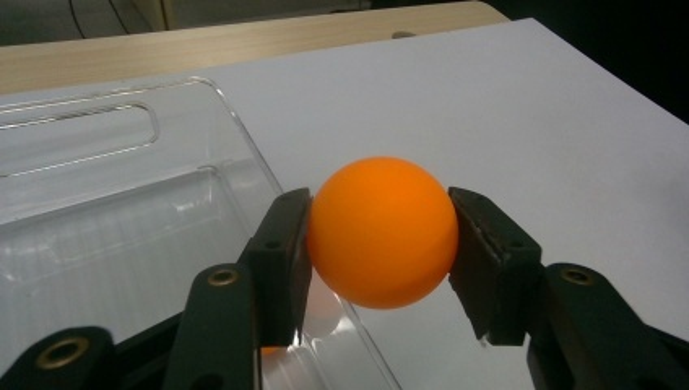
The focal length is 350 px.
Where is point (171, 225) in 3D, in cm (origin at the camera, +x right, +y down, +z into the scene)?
(-11.1, 2.0, 22.7)

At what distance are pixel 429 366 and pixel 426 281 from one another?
16.2cm

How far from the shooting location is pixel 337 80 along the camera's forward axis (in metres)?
0.36

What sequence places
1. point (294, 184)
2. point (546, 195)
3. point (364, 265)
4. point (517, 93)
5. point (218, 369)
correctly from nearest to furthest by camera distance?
point (218, 369), point (364, 265), point (294, 184), point (546, 195), point (517, 93)

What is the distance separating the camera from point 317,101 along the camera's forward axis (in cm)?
33.0

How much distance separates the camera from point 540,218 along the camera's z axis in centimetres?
30.2

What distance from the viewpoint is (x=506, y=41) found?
0.50m

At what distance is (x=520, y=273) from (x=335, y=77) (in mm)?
325

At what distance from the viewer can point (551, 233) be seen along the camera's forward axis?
0.966 ft

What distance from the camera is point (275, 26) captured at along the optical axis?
0.43 m

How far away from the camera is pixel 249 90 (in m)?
0.32

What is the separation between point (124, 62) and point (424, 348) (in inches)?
14.52

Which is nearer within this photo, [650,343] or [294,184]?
[650,343]

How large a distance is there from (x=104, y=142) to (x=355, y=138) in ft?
0.63

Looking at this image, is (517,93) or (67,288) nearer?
(67,288)

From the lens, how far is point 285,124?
0.30m

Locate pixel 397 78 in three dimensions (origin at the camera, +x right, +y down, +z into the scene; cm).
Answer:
(5.9, -12.5, 38.2)

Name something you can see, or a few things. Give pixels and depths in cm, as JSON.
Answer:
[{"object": "small orange ball", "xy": [382, 233], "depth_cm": 6.8}]
